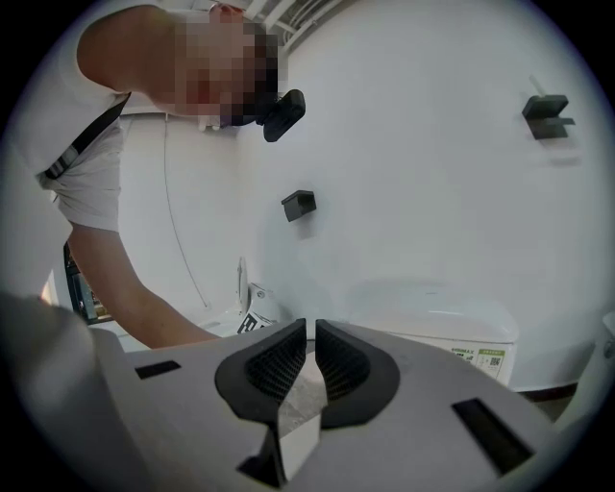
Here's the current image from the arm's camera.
[INFO] the spot at (382, 127) depth from viewpoint: 0.47 meters
[INFO] the spot at (214, 155) rearward offset from the spot at (189, 265): 0.25 meters
[INFO] straight-line distance the spot at (189, 265) to the spot at (214, 155): 1.46 meters
